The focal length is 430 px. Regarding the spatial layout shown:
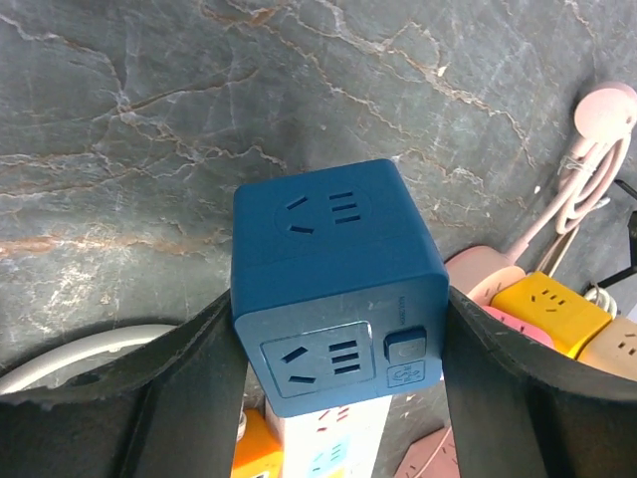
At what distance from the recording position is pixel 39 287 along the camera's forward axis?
150 millimetres

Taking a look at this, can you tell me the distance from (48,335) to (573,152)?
0.320 m

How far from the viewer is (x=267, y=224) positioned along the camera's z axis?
0.411ft

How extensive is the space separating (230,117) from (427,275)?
0.092 metres

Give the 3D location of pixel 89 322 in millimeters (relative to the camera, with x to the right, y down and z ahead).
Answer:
(-85, 31, 167)

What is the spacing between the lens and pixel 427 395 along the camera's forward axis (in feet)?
1.280

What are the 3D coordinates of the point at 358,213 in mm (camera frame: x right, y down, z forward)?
(12, -7, 123)

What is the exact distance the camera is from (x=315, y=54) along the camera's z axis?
160 mm

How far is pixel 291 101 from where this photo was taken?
165 mm

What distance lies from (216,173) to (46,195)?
0.176 ft

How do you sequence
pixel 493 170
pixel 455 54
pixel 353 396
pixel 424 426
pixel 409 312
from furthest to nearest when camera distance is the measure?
pixel 424 426
pixel 493 170
pixel 455 54
pixel 353 396
pixel 409 312

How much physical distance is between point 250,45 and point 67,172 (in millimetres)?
71

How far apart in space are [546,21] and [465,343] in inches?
7.90

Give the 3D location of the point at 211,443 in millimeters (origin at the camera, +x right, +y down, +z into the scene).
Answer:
(-24, 47, 100)

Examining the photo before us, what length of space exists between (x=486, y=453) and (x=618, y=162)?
1.122 ft

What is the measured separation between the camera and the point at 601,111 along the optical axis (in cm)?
26.5

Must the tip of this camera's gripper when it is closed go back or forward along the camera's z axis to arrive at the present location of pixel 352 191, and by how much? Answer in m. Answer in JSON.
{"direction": "back", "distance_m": 0.019}

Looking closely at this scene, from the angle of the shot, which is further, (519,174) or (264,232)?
(519,174)

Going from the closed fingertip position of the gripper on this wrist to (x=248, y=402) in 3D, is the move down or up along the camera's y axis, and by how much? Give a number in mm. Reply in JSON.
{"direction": "down", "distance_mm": 71}

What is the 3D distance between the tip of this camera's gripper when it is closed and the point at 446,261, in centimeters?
15.9

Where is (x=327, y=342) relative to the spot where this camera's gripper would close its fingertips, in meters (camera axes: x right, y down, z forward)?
(-0.007, 0.009, -0.033)

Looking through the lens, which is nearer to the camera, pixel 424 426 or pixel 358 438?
pixel 358 438

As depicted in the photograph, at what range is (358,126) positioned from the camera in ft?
0.619

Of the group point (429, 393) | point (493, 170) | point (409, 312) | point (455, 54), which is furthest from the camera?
point (429, 393)

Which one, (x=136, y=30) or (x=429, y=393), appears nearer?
(x=136, y=30)

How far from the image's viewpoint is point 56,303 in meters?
0.156

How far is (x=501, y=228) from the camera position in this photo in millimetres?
309
